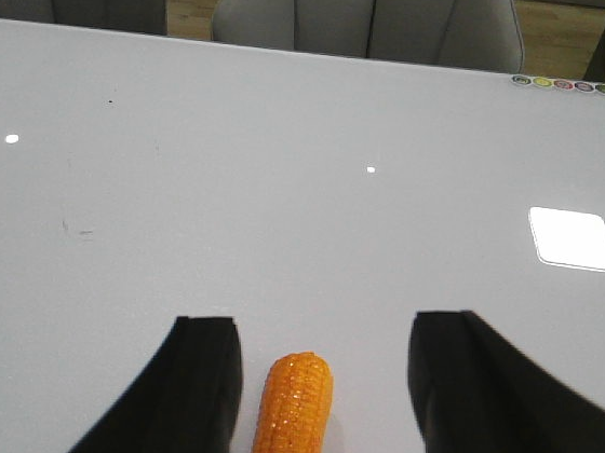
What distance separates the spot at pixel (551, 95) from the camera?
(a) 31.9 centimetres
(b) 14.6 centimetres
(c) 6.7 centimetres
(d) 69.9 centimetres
d
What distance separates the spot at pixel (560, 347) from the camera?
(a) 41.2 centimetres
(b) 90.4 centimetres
a
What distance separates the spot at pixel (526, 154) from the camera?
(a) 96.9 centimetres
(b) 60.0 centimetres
b
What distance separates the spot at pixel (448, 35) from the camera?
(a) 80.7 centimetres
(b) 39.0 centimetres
a
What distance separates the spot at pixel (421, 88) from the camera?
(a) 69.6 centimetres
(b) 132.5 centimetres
a
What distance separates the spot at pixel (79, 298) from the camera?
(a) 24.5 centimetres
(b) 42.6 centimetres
b
